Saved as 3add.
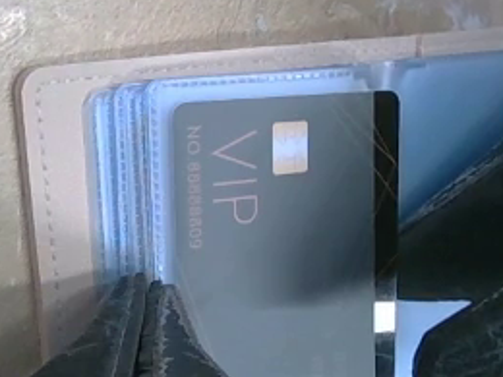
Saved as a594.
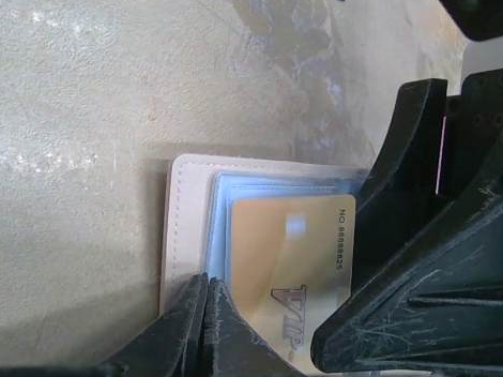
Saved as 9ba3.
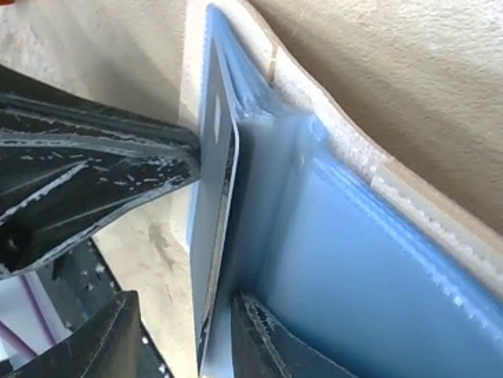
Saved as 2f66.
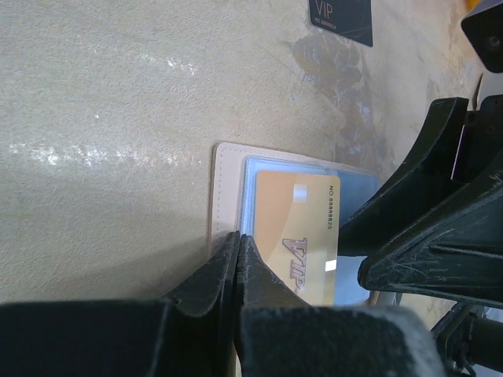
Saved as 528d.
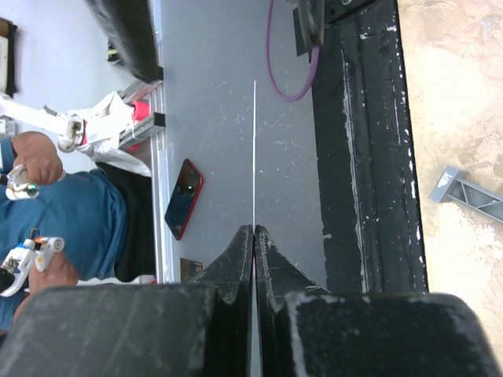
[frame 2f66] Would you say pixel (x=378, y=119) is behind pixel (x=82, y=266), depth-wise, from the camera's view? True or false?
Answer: true
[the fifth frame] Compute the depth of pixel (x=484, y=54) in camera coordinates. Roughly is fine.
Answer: Close to 26 cm.
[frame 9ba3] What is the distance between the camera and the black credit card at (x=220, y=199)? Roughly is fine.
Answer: It's roughly 14 cm from the lens.
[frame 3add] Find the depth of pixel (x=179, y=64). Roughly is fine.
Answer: Approximately 16 cm.
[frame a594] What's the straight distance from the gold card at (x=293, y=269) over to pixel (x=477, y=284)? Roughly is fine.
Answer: roughly 6 cm
